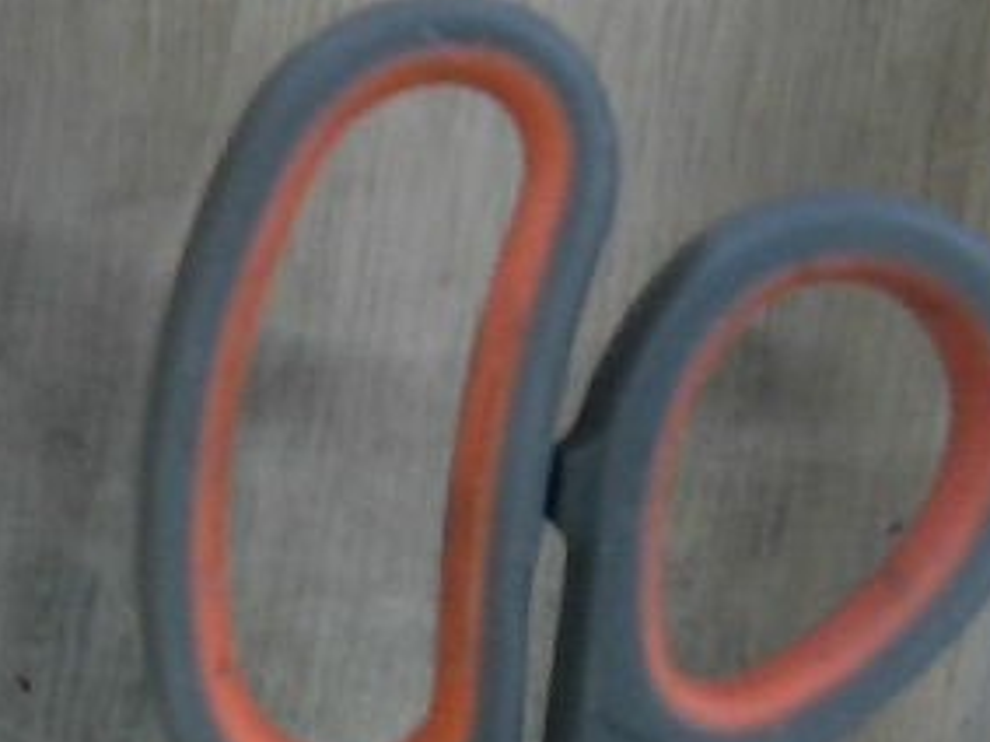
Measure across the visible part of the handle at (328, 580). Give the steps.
True size ~ 3.4 cm
Endpoints: (142, 556), (523, 605)
Size in pixels = sqrt((523 - 142)**2 + (605 - 556)**2) = 384 px
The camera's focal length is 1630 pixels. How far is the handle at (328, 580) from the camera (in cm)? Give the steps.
Distance from the camera = focal length * true size / size in pixels = 1630 * 3.4 / 384 = 14.4 cm
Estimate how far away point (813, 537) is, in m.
0.20
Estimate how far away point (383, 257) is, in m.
0.20
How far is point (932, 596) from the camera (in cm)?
14.5
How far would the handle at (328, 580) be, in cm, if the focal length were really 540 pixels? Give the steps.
Distance from the camera = focal length * true size / size in pixels = 540 * 3.4 / 384 = 4.8 cm
